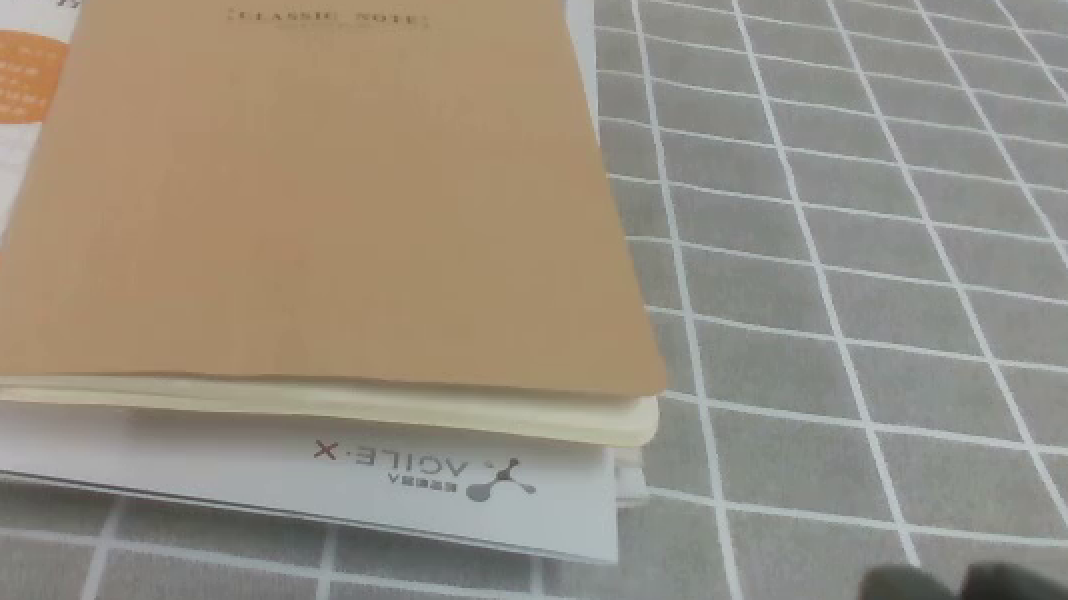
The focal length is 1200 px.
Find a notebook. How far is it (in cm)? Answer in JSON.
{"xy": [317, 181], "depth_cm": 28.9}
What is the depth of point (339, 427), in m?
0.267
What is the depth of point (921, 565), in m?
0.301
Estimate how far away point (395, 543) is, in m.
0.277
